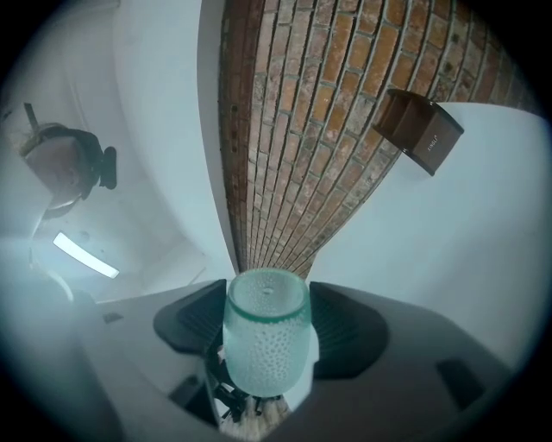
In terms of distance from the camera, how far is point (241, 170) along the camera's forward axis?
0.666 m

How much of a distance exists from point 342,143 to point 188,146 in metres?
0.672

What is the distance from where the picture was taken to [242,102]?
0.406m

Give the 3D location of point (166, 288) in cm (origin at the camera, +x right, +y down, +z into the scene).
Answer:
(-205.1, 135.0, 201.1)

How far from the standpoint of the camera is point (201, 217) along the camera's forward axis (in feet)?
3.587

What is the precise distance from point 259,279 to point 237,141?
0.634 metres

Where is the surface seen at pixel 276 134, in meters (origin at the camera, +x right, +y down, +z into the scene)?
(0.023, -0.327, 0.440)

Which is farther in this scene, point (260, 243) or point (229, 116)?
point (260, 243)

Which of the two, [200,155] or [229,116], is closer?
[229,116]

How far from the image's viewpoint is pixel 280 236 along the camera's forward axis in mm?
867

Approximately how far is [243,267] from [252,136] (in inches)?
75.73

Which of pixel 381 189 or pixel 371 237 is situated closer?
pixel 371 237

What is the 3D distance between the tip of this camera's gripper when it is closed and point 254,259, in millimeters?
1433

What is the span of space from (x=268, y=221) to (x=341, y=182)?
50.6 cm

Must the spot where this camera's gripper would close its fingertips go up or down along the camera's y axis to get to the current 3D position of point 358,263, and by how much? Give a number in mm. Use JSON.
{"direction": "down", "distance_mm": 53}

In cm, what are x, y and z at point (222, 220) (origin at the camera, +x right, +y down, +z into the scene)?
(-35.8, -0.1, 95.3)

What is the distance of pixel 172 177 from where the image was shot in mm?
908

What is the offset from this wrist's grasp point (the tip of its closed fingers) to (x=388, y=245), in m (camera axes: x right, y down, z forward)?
(0.235, -0.005, 0.093)

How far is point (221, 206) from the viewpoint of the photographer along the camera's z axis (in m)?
0.851

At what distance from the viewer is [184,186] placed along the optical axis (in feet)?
2.883

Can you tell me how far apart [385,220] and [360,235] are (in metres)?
0.104

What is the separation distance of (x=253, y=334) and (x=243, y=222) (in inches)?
38.26

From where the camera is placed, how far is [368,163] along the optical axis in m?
0.334

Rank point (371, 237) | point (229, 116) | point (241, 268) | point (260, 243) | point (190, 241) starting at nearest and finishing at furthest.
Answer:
point (371, 237)
point (229, 116)
point (260, 243)
point (241, 268)
point (190, 241)

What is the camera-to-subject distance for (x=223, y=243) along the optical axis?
1226 mm

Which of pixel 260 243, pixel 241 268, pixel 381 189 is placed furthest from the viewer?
pixel 241 268

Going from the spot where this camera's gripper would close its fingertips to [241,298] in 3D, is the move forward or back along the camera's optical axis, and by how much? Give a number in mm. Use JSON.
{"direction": "back", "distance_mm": 24}
